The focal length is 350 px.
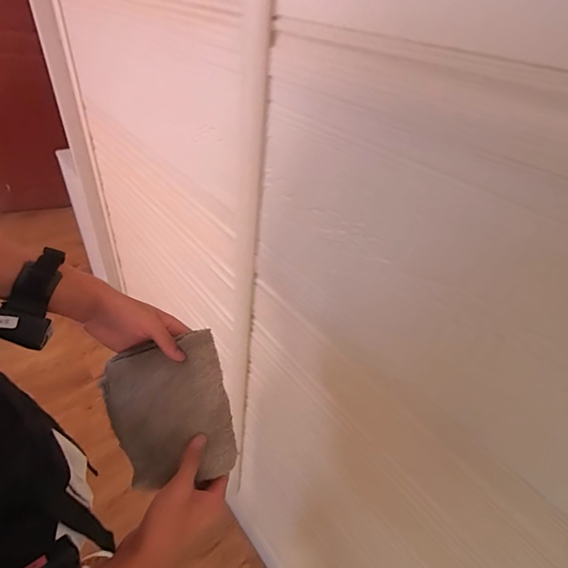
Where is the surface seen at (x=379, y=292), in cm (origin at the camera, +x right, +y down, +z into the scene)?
(9.6, 0.9, 35.1)

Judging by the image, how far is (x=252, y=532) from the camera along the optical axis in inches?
41.82

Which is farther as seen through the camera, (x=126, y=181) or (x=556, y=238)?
(x=126, y=181)

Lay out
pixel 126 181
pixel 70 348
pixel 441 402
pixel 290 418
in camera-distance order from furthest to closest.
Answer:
pixel 70 348, pixel 126 181, pixel 290 418, pixel 441 402

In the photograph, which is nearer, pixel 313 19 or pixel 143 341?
pixel 313 19

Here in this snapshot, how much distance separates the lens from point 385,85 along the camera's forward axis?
280mm

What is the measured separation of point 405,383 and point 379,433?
0.366ft

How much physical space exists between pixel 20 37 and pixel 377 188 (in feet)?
7.89

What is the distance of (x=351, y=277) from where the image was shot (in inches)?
14.79

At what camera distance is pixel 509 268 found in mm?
256

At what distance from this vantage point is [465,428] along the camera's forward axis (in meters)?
0.34

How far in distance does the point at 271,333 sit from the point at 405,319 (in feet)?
0.90

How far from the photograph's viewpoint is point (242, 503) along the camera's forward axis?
1025mm

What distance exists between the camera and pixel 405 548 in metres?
0.49

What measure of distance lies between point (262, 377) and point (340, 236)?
1.268 feet

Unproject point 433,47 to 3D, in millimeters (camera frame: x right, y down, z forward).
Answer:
(106, -168, 246)

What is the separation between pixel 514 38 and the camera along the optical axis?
20.9cm

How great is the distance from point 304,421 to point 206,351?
268 mm

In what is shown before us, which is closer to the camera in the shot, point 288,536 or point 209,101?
point 209,101

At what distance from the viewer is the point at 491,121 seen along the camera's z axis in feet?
0.76

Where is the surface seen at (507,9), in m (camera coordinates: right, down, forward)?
(0.134, -0.165, 0.208)

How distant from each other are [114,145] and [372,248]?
924mm

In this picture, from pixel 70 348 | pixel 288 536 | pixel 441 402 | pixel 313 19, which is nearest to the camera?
pixel 313 19
